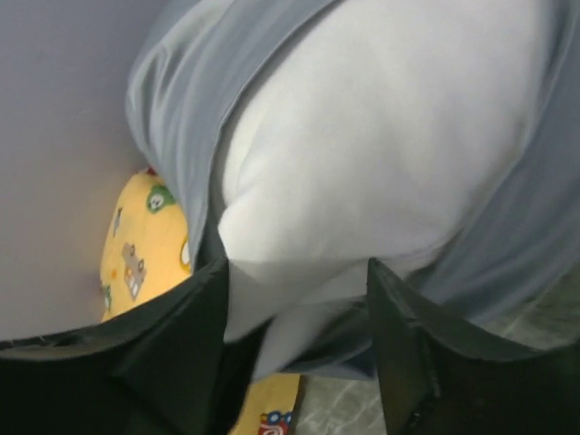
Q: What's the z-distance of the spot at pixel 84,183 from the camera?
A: approx. 0.715 m
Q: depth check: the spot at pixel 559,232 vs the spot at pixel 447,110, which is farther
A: the spot at pixel 559,232
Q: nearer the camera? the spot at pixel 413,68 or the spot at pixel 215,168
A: the spot at pixel 413,68
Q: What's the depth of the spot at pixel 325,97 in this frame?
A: approx. 0.171 m
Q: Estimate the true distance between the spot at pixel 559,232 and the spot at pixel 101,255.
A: approx. 0.751 m
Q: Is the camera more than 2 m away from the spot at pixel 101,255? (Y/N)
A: N
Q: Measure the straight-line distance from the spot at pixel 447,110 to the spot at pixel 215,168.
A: approx. 0.115 m
